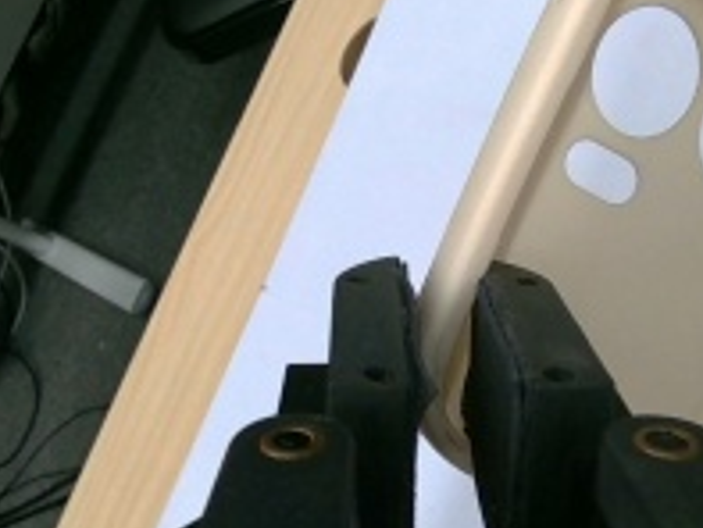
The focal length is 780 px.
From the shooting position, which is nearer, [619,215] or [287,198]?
[619,215]

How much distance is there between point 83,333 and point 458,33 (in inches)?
51.50

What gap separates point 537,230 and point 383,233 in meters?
0.264

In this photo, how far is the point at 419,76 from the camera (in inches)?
15.26

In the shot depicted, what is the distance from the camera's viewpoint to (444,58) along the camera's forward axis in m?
0.383

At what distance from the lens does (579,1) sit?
0.309ft

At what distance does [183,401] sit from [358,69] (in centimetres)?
20.5

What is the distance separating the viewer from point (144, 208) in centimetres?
155.4

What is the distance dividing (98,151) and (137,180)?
0.180 meters

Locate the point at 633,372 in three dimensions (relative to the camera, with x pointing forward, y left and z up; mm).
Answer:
(109, -41, -16)

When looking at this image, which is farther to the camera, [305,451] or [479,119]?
[479,119]

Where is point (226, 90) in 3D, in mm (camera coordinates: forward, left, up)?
(1534, 238, 330)

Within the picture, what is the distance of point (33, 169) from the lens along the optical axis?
184.4 centimetres

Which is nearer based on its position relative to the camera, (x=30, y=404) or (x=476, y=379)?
(x=476, y=379)

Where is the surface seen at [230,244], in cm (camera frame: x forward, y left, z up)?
(45.9, 7.0, 1.1)

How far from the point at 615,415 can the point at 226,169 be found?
427mm

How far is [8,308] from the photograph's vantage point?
1.700 metres

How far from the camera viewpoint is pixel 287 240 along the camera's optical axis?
0.403 m

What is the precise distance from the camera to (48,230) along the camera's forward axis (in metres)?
1.691

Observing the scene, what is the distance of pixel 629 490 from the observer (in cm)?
6.4

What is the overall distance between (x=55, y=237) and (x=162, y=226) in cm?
28.5

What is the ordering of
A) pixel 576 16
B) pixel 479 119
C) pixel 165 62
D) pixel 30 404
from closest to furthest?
pixel 576 16 < pixel 479 119 < pixel 30 404 < pixel 165 62

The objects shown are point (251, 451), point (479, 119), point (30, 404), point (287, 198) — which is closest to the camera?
point (251, 451)
